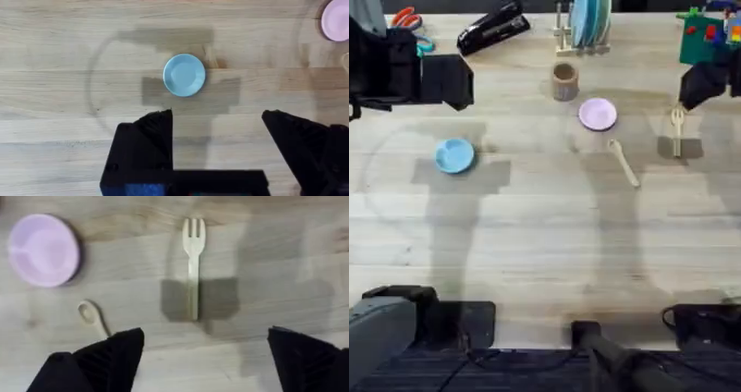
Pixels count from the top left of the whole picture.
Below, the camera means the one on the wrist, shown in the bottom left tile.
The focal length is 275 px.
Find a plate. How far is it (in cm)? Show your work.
Position in the image: (43, 250)
Opposite edges: (46, 214), (46, 287)
Span in pixels = 287 - 214 = 73 px
True span ≈ 8.0 cm
Distance = focal length × true span / span in pixels = 275 × 8.0 / 73 = 30.1 cm
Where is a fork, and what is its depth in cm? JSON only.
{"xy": [193, 264], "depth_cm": 31.0}
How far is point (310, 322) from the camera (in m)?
0.319
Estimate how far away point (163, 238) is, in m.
0.306
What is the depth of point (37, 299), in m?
0.331
